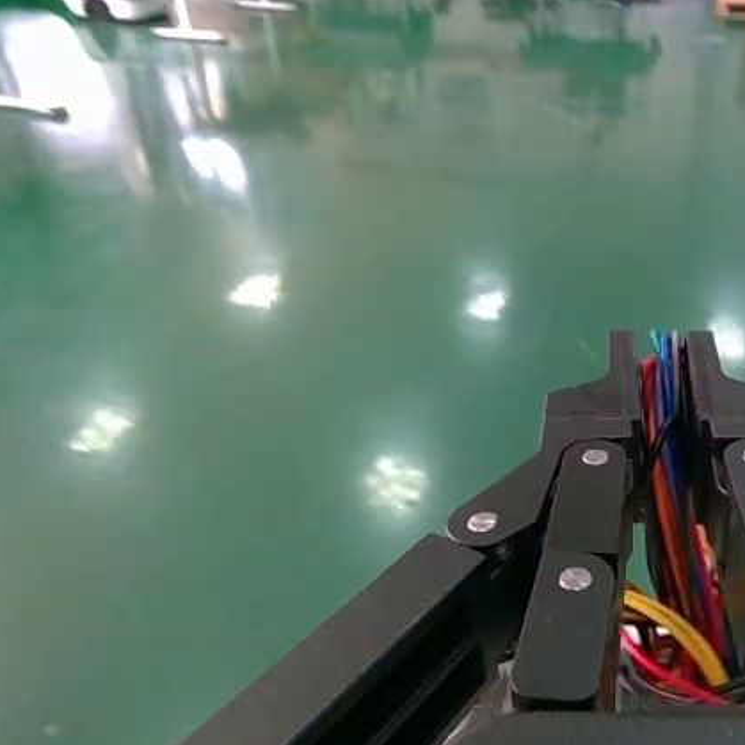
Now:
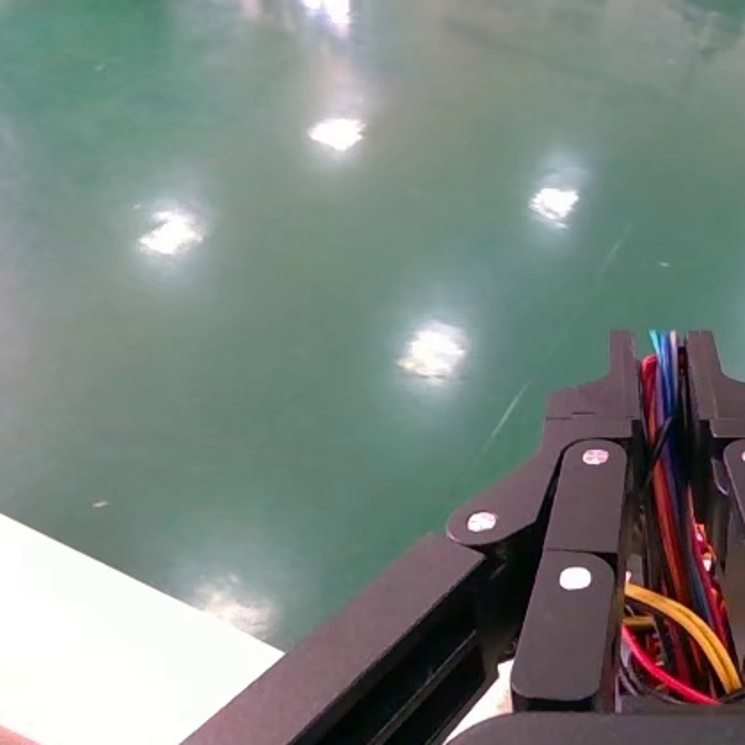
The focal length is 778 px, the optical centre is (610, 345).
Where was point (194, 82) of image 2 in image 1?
[97, 275]
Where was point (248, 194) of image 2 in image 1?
[169, 372]
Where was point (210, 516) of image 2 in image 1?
[182, 712]
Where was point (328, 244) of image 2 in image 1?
[258, 403]
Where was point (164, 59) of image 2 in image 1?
[63, 259]
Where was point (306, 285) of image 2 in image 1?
[243, 449]
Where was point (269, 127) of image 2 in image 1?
[180, 301]
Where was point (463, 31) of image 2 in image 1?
[356, 168]
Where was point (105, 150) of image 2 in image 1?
[15, 361]
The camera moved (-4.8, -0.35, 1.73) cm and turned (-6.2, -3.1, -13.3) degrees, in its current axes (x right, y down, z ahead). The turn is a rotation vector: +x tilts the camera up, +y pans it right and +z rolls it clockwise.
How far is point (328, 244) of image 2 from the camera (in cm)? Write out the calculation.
Same point in image 1: (258, 403)
Lens distortion: small
Corrected for the turn = (258, 403) rotated by (6.2, 3.1, 13.3) degrees = (312, 243)
Disparity in x = 312 - 328 = -16 px
Pixels from centre = 312 - 610 = -298 px
Depth = (focal length * move right - pixels from centre * move ahead) / disparity = (778 * (-4.8) - (-298) * 1.73) / (-16) = (-3734.4 - (-515.54)) / (-16) = -3218.86 / (-16) = 201.2 cm
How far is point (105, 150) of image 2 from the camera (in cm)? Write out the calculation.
Same point in image 1: (15, 361)
Lens distortion: too large to triangulate
Depth by eye ~ 209.9 cm
